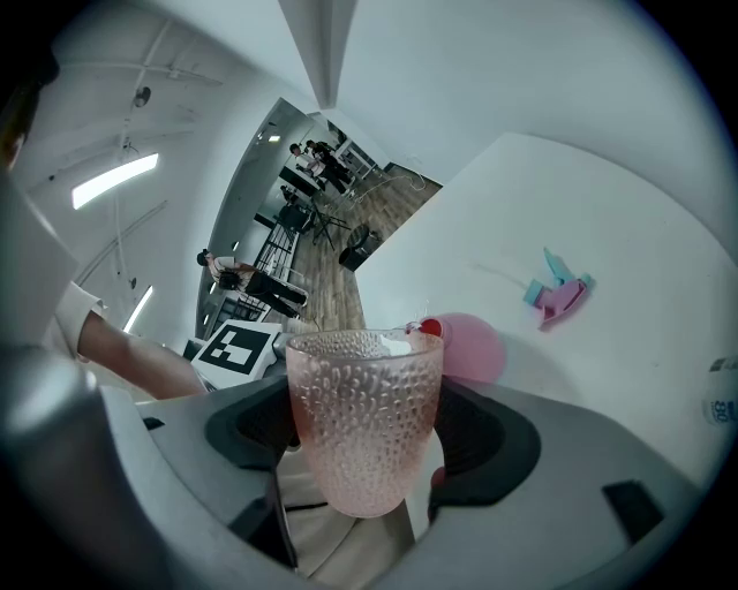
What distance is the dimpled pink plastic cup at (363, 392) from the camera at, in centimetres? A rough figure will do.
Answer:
5 cm
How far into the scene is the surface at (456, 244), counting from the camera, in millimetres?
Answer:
310 mm
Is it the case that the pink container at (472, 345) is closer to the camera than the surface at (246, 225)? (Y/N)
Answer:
Y
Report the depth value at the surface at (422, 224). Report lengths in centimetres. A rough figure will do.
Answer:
41 cm
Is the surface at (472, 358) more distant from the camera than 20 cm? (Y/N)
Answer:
N
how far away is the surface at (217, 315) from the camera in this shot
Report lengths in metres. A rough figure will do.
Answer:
3.85 m
